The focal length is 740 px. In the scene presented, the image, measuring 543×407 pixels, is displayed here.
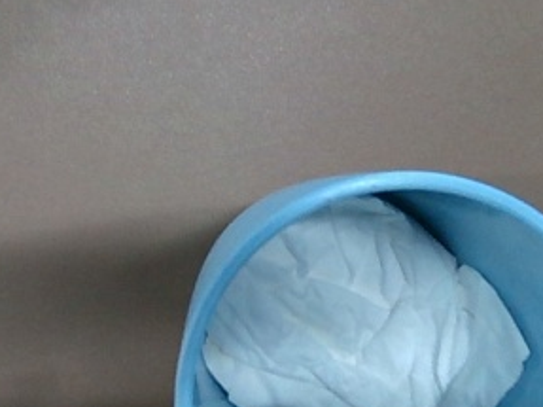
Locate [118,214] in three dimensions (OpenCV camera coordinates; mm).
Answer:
(-47, 4, 222)

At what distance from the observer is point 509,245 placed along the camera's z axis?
150 mm

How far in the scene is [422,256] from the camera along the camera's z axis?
0.187 meters

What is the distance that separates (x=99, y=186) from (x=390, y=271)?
0.297 ft

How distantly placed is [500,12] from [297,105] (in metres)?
0.068

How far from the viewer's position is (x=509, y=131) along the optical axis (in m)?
0.237

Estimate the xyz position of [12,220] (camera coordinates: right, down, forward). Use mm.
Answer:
(-80, 5, 217)

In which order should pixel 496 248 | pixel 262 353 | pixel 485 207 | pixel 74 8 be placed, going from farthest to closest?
1. pixel 74 8
2. pixel 262 353
3. pixel 496 248
4. pixel 485 207

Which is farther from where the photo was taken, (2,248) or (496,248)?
(2,248)

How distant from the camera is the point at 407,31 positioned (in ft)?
0.755

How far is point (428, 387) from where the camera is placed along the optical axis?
0.611 feet

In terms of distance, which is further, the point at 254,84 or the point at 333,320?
the point at 254,84

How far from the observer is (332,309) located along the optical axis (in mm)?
187

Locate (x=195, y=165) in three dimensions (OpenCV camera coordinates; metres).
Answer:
(-0.024, -0.012, 0.224)

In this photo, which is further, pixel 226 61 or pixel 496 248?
pixel 226 61

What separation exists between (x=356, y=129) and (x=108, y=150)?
0.250 ft

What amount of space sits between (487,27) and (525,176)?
4.7 cm

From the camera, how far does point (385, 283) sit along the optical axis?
18.7cm

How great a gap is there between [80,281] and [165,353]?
0.113 ft

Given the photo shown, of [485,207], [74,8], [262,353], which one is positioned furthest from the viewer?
[74,8]

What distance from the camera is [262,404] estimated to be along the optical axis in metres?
0.188

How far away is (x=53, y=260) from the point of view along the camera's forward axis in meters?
0.220

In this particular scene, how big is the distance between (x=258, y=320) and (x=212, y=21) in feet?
0.306
